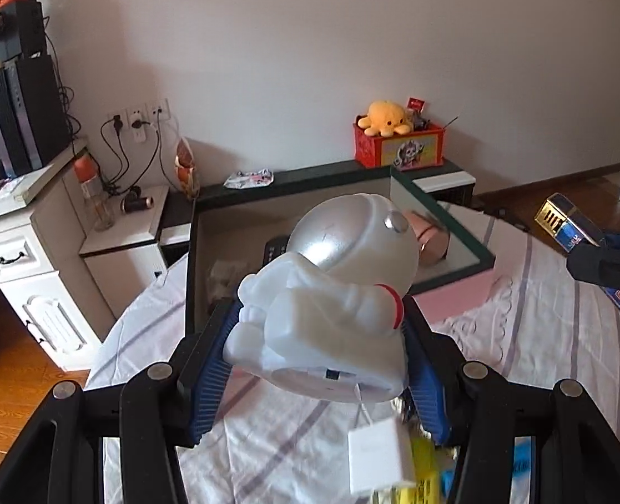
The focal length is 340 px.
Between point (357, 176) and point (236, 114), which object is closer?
point (357, 176)

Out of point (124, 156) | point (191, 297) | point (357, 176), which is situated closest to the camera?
point (191, 297)

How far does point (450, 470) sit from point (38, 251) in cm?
104.6

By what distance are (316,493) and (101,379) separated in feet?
0.720

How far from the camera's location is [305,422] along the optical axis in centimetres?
23.8

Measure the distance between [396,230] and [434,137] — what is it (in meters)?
1.304

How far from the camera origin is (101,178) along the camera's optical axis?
1176 millimetres

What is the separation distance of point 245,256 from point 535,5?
6.429 feet

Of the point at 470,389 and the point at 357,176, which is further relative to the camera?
the point at 357,176

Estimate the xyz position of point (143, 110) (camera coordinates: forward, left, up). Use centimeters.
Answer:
(110.2, 63.5, 52.0)

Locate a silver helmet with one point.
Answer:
(328,236)

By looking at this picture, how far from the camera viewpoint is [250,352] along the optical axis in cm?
9.1

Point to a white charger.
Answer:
(373, 459)

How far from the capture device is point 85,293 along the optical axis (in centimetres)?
96.1

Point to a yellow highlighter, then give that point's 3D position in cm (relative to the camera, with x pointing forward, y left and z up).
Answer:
[419, 500], at (16.8, -6.8, -16.2)

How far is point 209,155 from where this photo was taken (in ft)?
4.177

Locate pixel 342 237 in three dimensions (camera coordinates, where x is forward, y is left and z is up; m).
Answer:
(0.095, -0.009, 0.004)

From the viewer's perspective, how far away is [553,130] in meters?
1.619

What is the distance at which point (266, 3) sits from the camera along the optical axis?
99.1 centimetres

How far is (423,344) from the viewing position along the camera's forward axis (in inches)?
3.52
